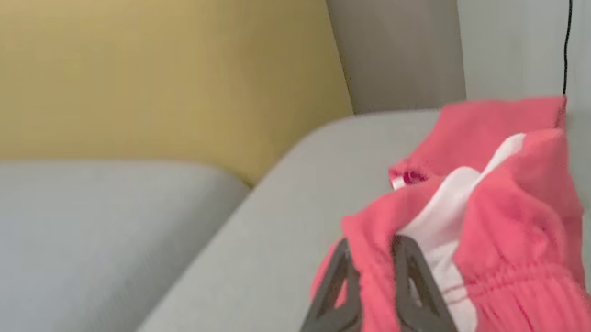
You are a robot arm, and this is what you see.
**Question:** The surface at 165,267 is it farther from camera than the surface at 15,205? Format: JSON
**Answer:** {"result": false}

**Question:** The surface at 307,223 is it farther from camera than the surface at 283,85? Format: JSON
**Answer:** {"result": false}

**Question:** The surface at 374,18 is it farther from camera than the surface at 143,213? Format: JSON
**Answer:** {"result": true}

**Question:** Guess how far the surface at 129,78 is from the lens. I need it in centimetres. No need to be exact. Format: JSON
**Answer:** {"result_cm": 79}

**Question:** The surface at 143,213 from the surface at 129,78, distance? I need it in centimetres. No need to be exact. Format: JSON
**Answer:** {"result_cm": 23}

